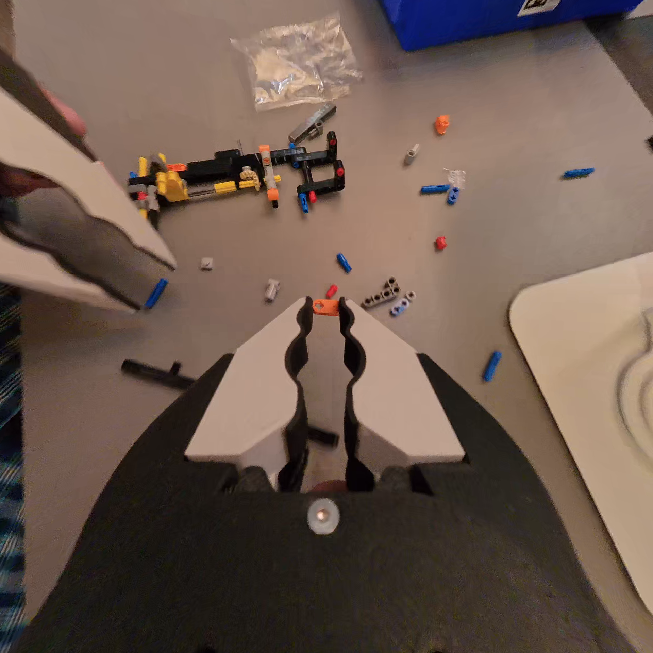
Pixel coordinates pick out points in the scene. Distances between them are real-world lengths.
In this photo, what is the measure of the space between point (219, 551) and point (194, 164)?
0.886ft

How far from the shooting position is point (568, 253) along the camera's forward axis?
0.737ft

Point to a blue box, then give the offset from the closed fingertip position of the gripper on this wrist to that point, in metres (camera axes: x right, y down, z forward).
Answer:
(495, 21), offset (0.165, -0.285, 0.117)

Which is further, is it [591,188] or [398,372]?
[591,188]

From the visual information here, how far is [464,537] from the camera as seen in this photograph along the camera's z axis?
47mm

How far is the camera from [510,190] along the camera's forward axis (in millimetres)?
239

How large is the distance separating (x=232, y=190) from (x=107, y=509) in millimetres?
233

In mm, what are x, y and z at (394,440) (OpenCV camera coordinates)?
(16, 28, 67)

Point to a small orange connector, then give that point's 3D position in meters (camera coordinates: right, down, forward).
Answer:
(324, 307), at (-0.001, -0.010, 0.148)

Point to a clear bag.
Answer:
(300,63)

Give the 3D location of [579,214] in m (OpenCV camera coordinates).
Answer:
(0.216, -0.096, 0.234)

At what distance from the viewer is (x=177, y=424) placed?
0.070 meters

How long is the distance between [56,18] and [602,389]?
60.2cm

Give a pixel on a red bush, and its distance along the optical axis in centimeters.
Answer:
(440, 243), 21.9 centimeters

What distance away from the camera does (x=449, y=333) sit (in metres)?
0.207

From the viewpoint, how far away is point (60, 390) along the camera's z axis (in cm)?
19.2

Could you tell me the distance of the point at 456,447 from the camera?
65 mm

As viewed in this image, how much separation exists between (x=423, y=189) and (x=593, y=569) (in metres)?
0.286

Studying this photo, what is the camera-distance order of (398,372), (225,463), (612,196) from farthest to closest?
1. (612,196)
2. (398,372)
3. (225,463)

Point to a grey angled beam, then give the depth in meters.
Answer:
(381,298), 0.205 meters

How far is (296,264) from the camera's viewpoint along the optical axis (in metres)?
0.220

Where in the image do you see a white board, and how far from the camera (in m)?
(583, 353), 0.201 m

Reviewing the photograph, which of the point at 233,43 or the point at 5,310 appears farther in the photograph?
the point at 233,43
